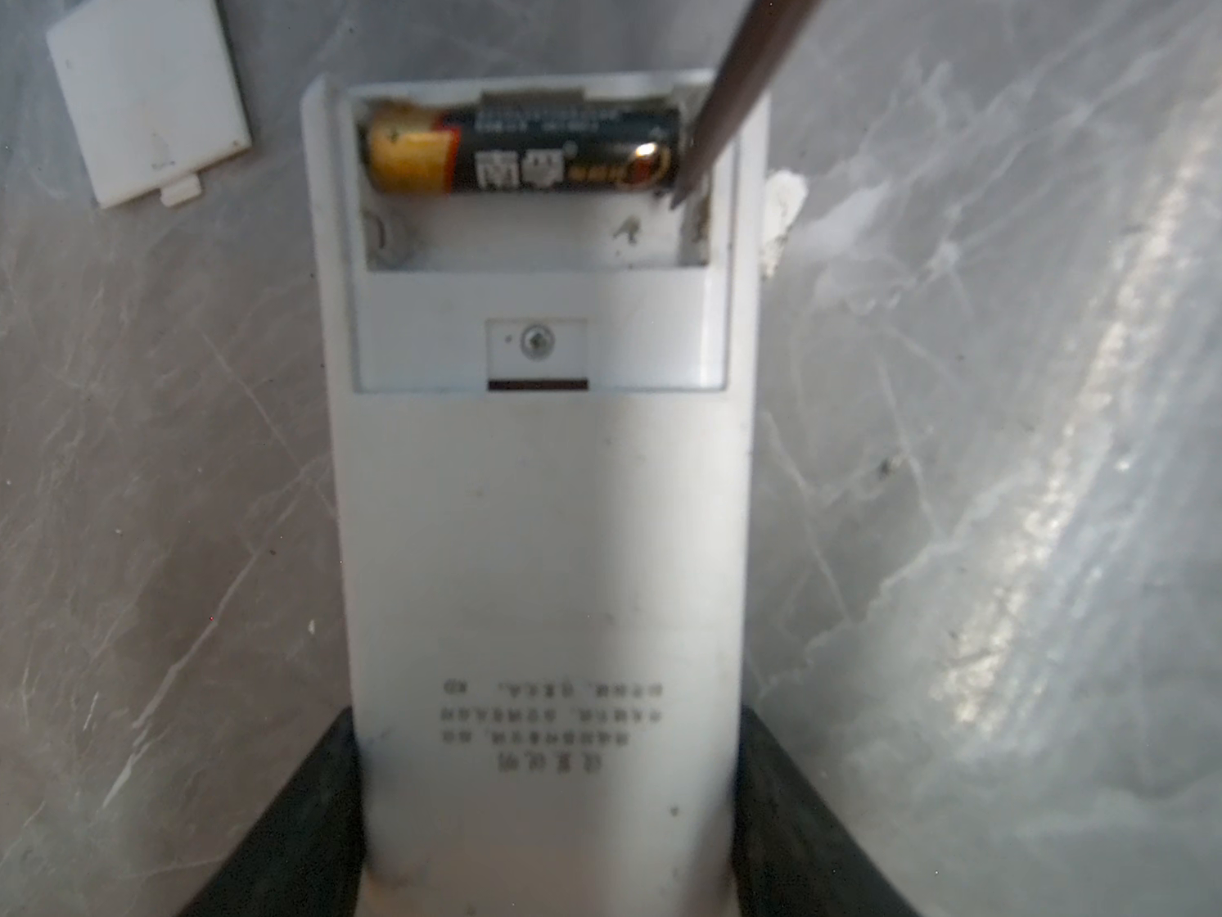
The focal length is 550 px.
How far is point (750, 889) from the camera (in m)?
0.085
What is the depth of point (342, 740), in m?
0.083
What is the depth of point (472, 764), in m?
0.082
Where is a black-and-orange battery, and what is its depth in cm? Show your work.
Position in the image: (506, 146)
Endpoints: (364, 148), (678, 147)
Span in pixels = sqrt((678 - 364)**2 + (148 - 147)**2) = 314 px
Actual span ~ 4.1 cm
Depth = focal length * actual span / span in pixels = 550 * 4.1 / 314 = 7.2 cm
